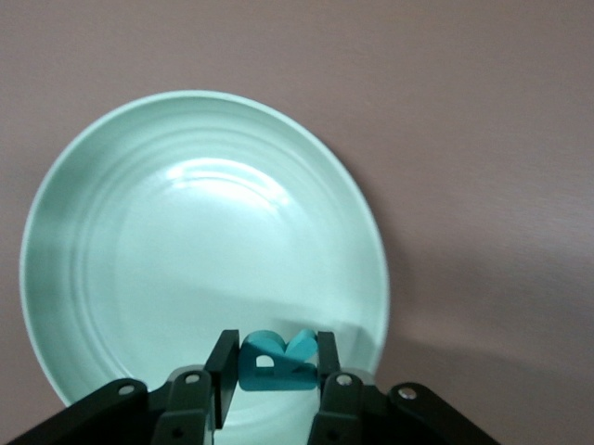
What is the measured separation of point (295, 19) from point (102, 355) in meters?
0.222

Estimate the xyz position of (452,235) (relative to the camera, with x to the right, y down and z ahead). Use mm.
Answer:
(78, 5, 184)

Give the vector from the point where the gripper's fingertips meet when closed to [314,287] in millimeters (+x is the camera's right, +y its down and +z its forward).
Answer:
(18, -30, 26)

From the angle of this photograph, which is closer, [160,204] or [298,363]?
[298,363]

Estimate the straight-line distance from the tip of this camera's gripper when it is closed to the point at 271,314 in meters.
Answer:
0.035

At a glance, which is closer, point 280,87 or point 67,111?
point 280,87

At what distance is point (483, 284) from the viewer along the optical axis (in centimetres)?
18.3

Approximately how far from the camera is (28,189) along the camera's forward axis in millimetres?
227

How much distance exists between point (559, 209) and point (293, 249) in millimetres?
133

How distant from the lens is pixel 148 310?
0.210 metres

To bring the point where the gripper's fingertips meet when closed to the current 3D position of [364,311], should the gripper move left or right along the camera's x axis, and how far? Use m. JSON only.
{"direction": "right", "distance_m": 0.042}

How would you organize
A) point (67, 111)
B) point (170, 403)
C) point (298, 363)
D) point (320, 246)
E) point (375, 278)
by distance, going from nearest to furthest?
1. point (170, 403)
2. point (298, 363)
3. point (375, 278)
4. point (320, 246)
5. point (67, 111)

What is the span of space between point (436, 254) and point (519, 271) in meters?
0.041

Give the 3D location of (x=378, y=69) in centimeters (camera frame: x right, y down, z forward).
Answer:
(4.1, -8.2, 18.6)

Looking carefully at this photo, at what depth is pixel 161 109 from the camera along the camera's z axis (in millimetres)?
185

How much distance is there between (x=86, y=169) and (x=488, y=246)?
0.219m

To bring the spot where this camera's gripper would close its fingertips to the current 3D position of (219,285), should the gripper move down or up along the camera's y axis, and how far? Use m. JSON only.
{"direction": "up", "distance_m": 0.029}

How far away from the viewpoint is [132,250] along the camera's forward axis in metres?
0.210

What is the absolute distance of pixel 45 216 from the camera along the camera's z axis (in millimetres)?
198

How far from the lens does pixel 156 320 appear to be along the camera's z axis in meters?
0.209

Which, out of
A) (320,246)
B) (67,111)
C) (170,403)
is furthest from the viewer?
(67,111)

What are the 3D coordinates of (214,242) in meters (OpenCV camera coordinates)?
(-0.047, 0.009, 0.200)

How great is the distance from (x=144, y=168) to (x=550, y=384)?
24.3cm

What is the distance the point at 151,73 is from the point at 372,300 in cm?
17.7

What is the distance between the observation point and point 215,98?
175mm

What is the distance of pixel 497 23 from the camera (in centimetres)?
17.6

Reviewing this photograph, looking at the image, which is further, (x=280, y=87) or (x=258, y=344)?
(x=280, y=87)
